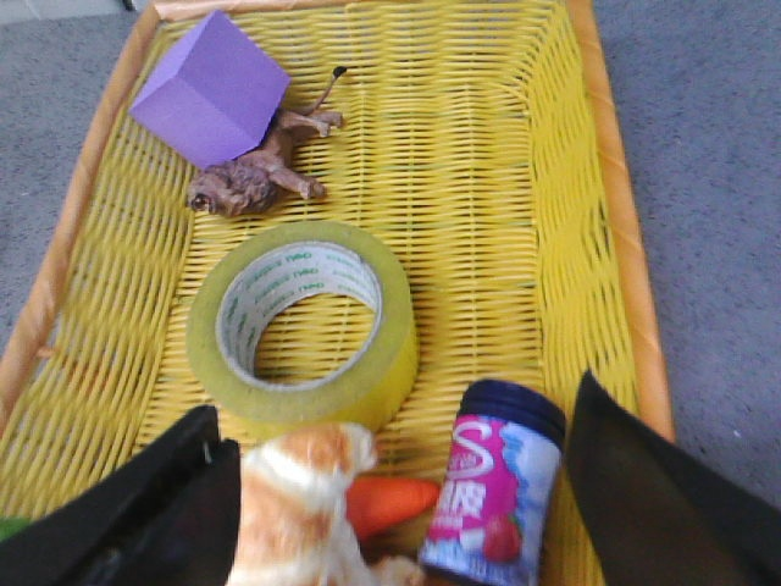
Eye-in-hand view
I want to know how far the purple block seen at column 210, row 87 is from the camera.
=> Its depth is about 0.338 m.
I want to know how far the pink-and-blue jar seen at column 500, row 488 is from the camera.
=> Its depth is about 0.240 m.
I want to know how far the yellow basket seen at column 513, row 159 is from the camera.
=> Its depth is about 0.377 m.
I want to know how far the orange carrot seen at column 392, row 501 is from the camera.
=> Its depth is about 0.266 m.
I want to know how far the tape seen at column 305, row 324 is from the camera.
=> Its depth is about 0.345 m.
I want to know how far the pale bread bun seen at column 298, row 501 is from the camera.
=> Its depth is about 0.214 m.
